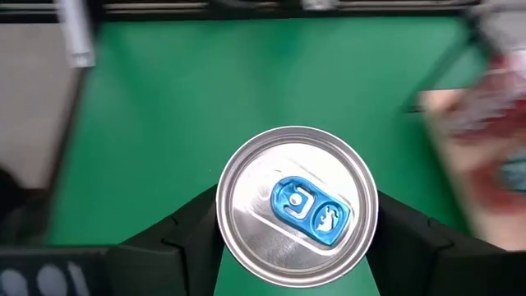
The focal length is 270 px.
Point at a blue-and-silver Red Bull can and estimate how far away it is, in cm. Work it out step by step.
Location: (298, 196)
Edges: (217, 207), (377, 207)
Size in pixels = 377 − 217 = 160 px
True size ≈ 5.1 cm
Depth = focal length × true size ÷ size in pixels = 270 × 5.1 ÷ 160 = 8.6 cm
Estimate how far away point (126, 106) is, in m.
0.413
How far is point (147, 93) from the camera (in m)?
0.426
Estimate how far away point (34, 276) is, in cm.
3.4
